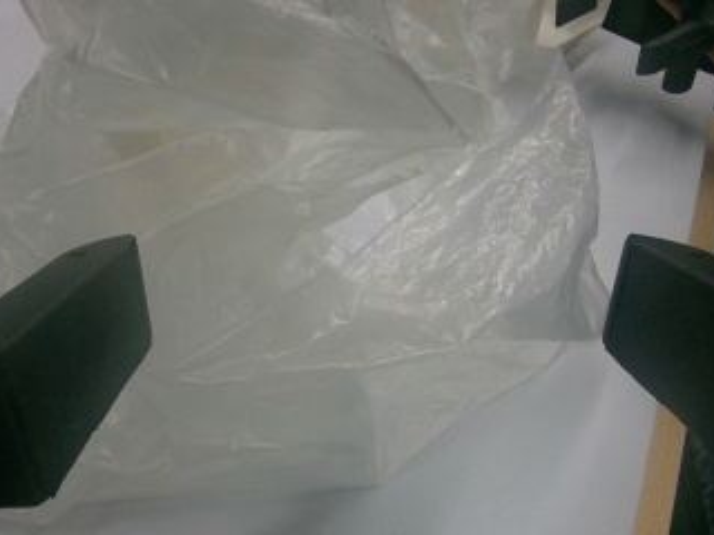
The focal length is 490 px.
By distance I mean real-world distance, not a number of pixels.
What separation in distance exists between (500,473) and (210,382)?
0.349 feet

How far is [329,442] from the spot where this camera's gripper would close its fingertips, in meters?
0.076

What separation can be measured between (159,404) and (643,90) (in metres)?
0.542

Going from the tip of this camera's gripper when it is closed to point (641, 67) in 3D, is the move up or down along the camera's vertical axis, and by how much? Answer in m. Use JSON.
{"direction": "up", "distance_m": 0.145}

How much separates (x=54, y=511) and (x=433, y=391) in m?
0.127

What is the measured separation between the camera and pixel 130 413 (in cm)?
14.1

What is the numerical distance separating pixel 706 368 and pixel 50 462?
0.301 ft

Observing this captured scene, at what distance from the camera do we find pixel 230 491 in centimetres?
14.4

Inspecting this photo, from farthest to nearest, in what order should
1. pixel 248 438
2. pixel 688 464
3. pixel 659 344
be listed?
pixel 688 464 → pixel 248 438 → pixel 659 344

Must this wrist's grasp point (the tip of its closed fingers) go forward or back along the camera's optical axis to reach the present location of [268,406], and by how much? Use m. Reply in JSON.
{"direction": "forward", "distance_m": 0.049}

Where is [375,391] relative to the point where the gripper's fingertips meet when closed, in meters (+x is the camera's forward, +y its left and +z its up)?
(0.066, 0.000, -0.043)

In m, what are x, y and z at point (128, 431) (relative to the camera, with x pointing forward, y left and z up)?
(0.138, 0.066, -0.047)

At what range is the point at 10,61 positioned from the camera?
0.253 m

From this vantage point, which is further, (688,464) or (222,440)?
(688,464)

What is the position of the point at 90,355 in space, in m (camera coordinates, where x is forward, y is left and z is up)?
(0.069, 0.039, -0.013)

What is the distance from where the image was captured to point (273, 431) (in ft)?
0.513

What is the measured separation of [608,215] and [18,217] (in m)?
0.320

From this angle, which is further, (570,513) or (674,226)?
(674,226)

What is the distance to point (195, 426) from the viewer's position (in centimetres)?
14.8

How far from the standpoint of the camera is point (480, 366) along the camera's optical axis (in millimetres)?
201

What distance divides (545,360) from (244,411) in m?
0.132

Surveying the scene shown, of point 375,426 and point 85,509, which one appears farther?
point 375,426

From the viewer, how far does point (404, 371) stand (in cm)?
18.9

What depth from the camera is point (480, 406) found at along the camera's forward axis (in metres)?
0.188

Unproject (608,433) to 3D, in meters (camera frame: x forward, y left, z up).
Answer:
(0.197, -0.101, -0.067)

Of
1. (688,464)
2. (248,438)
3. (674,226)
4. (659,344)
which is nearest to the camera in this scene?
(659,344)

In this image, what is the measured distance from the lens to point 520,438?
7.26 inches
